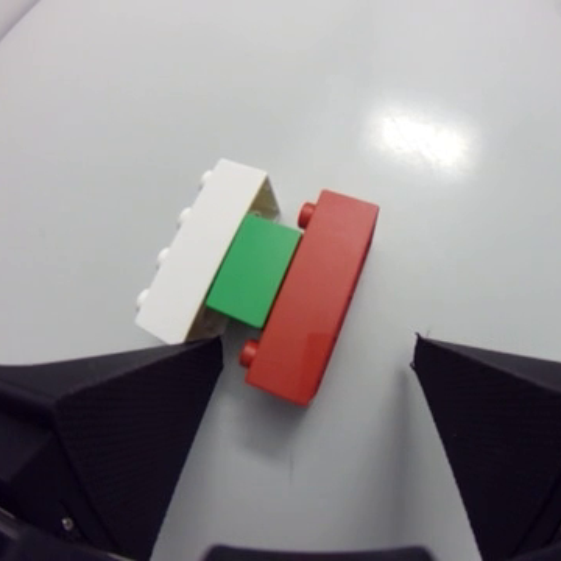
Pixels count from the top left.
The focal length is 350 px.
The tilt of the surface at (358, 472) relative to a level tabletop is 0°.
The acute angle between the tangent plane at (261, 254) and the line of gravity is 88°.
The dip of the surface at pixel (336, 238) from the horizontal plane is 2°.
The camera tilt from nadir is 17°.
